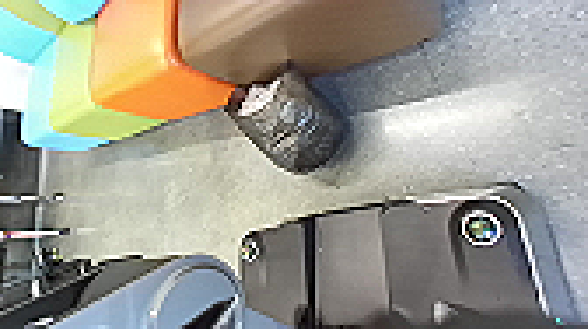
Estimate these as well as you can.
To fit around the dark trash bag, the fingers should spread 8.1 inches.
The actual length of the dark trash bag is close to 12.7 inches.
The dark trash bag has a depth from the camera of 32.0 inches.
